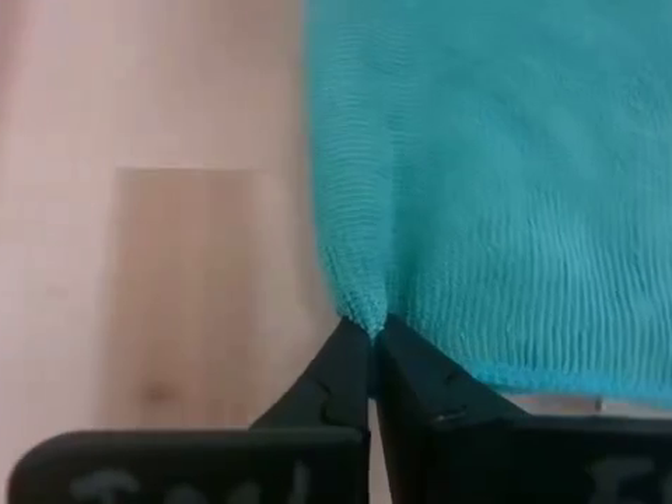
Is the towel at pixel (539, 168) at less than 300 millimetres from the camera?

Yes

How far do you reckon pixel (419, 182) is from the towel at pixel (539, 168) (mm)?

36 millimetres

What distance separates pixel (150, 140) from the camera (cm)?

13.2 centimetres

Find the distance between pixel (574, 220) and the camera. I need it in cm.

13.1 centimetres

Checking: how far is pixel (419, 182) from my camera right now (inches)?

5.1 inches

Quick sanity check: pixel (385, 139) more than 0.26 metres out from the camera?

No

